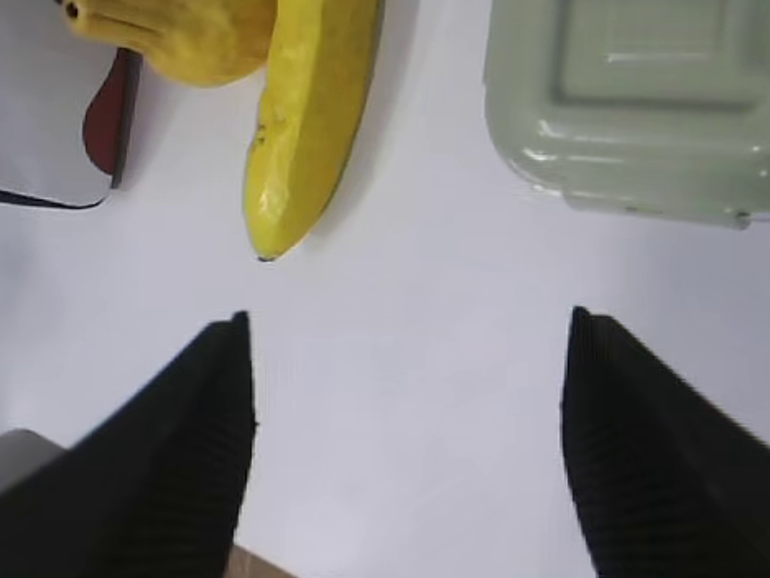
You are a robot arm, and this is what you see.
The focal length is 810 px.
How far away is the banana at x=321, y=55 from the hand's fingertips? Give it in inches. Return JSON. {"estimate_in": 7.8}
